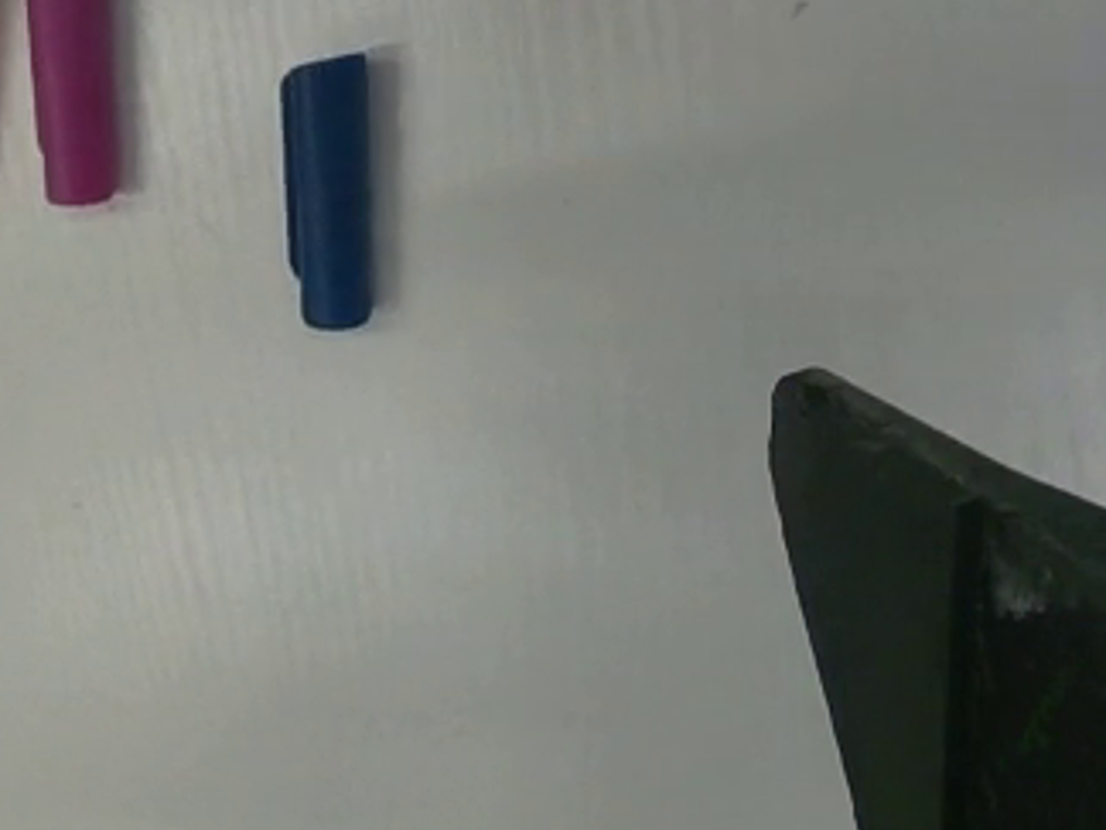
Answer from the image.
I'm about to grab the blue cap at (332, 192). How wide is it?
1.4 centimetres, roughly.
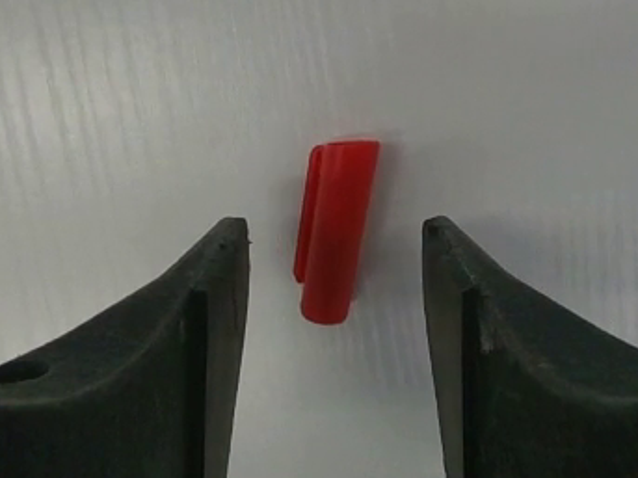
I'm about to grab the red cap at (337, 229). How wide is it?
1.4 centimetres, roughly.
